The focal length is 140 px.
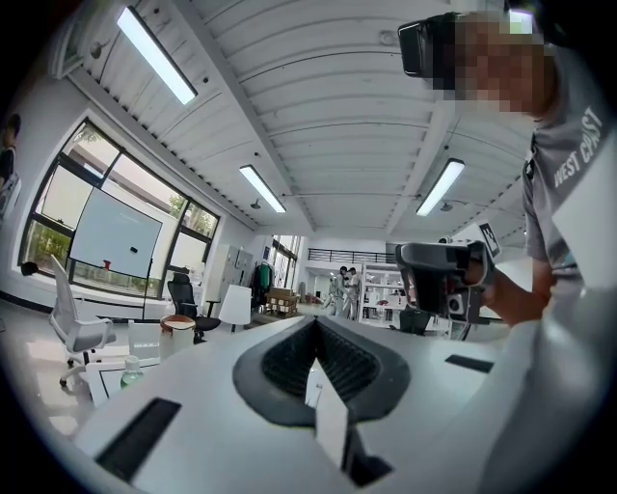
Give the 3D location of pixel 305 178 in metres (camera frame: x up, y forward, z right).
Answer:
(1.166, 2.298, -0.103)

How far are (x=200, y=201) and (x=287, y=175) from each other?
2216mm

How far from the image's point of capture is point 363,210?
3.010 metres

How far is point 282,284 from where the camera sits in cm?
518.6

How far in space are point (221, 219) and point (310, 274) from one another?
353.0cm

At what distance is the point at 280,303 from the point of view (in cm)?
422.8

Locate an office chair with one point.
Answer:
[72,328]

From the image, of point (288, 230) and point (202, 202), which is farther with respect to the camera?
point (288, 230)

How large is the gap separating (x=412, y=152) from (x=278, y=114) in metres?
1.707

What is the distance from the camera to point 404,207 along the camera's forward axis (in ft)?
7.468

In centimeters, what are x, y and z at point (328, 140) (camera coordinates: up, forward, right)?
(133.6, 156.7, 21.1)

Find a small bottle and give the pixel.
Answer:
(132,371)

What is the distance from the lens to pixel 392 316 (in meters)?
2.613

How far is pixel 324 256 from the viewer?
17.344ft

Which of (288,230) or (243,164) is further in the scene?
(288,230)

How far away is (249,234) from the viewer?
13.960 feet

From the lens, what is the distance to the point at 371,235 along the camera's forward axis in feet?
11.954

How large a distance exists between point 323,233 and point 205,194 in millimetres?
3028

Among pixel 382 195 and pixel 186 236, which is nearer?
pixel 382 195
